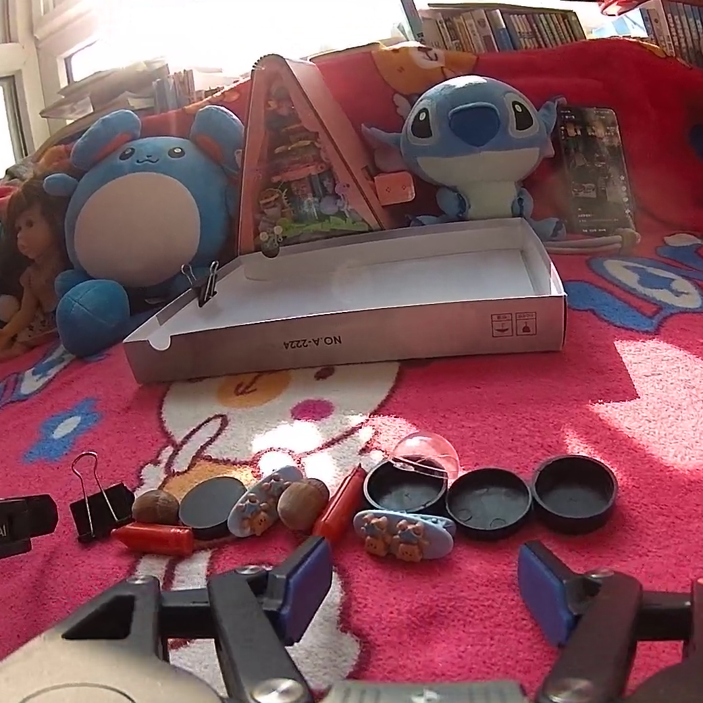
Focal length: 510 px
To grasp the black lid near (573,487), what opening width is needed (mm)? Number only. 33
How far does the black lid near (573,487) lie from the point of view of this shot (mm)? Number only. 196
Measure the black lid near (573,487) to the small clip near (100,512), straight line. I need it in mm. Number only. 213
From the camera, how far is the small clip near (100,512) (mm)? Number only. 199
